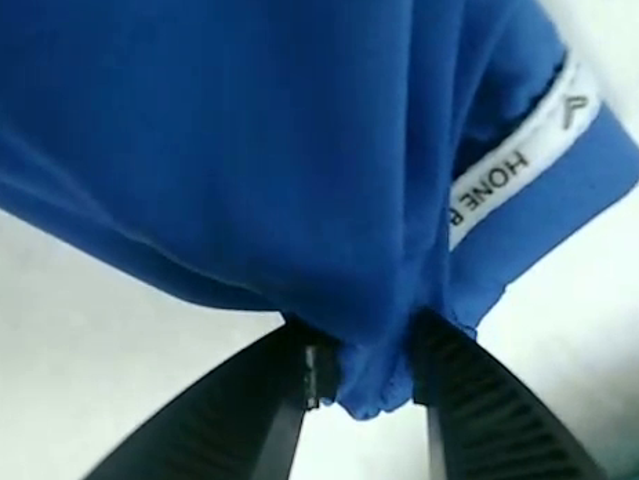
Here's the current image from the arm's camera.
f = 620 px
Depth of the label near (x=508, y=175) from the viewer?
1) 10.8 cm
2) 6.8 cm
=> 1)
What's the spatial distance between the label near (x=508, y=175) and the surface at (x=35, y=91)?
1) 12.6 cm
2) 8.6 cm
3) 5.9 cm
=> 2)
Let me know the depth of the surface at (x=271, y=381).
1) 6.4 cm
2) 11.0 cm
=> 2)
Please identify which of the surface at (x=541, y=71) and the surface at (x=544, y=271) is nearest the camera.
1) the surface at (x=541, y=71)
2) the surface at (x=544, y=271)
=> 1)
